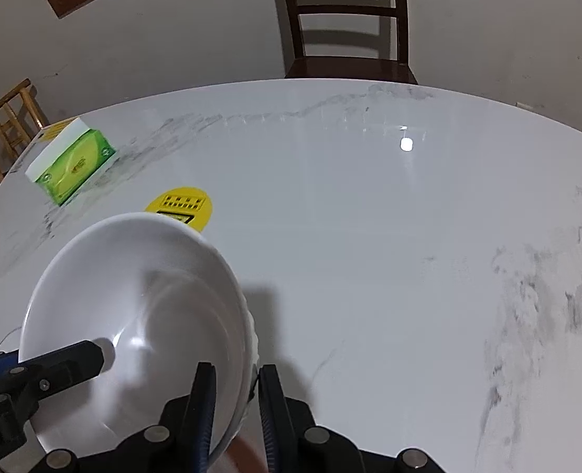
I need to know which is nearer the camera, the point at column 363, row 443 or the point at column 206, row 73.
the point at column 363, row 443

Where along the depth axis is the point at column 221, row 65, counting from the camera?
104.4 centimeters

What distance is the white bowl at column 135, row 317 from the camera at?
14.9 centimeters

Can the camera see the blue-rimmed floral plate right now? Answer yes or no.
no

Distance of the marble table at column 397, row 249 from the lens?
30.4 centimeters

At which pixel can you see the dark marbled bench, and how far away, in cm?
no dark marbled bench in view

Depth reading at the yellow sticker?
37.4 centimeters

